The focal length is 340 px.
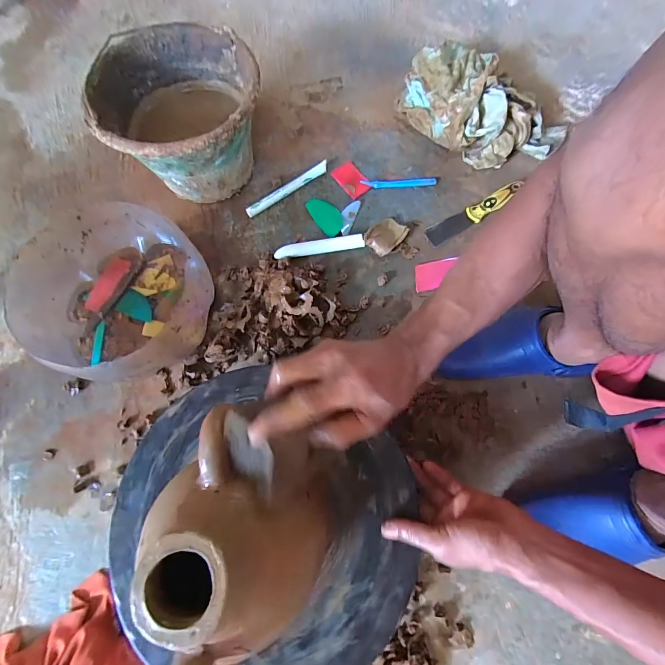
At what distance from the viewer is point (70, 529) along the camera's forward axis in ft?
1.54

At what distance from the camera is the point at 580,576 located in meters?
0.29

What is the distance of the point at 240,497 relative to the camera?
0.25m

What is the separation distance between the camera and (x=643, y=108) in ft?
0.40

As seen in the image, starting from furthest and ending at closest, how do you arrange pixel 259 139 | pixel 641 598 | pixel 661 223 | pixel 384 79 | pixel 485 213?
pixel 384 79
pixel 259 139
pixel 485 213
pixel 641 598
pixel 661 223

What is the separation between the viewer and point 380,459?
0.39m

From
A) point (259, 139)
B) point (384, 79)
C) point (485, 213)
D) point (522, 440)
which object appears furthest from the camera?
point (384, 79)

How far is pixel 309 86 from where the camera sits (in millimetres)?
713

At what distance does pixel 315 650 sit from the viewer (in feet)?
1.12

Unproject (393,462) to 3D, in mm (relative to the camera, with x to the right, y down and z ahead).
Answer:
(70, 150, 390)

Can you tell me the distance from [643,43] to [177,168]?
0.98 m

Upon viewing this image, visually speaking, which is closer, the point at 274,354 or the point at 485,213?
the point at 274,354

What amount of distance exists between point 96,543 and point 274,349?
35.3 centimetres

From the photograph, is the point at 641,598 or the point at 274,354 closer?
the point at 641,598

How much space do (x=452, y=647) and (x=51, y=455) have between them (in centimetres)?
59.4

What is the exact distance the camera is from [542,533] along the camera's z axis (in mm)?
328

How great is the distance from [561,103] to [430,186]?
312 mm

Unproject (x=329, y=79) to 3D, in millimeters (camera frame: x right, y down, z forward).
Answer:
(-6, -523, 703)

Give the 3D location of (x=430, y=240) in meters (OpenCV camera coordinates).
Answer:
(0.167, -0.158, 0.580)

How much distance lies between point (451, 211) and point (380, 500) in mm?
476

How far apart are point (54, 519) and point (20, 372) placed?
229 millimetres

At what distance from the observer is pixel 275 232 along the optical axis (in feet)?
1.98

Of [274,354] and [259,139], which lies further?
[259,139]
